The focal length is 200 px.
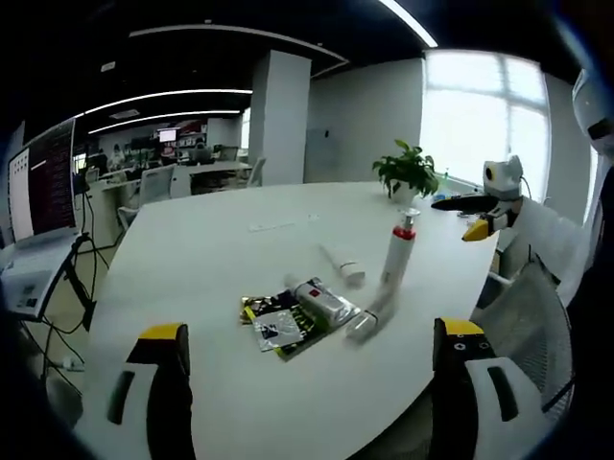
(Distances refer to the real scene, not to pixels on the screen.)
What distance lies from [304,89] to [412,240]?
3402mm

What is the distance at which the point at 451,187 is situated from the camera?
201.8 cm

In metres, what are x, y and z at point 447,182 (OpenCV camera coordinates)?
(1.675, -0.577, 2.049)

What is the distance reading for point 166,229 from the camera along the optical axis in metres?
0.564

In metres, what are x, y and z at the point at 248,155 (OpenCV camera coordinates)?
(-1.098, -1.292, 3.285)

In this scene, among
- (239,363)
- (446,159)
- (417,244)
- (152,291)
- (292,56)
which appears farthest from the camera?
(292,56)

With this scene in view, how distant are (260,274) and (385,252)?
1.095ft

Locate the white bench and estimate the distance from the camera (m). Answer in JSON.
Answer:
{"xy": [221, 259], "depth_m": 0.447}

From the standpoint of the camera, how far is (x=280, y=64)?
2.394 m

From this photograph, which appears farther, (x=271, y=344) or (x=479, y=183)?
(x=479, y=183)

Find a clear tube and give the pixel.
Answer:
(365, 321)

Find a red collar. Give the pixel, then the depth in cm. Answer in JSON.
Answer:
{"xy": [403, 233], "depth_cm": 33.1}

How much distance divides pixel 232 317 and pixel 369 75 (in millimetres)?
3655

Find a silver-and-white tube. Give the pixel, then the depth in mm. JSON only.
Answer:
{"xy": [321, 299], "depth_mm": 305}

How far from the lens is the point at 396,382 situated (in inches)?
7.63

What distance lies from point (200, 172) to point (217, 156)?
1946 mm

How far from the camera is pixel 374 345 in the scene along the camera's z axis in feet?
0.847

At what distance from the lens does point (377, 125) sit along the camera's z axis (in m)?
2.701

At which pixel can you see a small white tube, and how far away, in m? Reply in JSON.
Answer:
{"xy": [345, 268], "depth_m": 0.401}

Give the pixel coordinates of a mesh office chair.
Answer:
[523, 316]

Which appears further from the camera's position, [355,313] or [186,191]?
[186,191]

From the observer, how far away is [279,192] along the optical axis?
1086mm

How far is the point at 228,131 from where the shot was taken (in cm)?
554.7
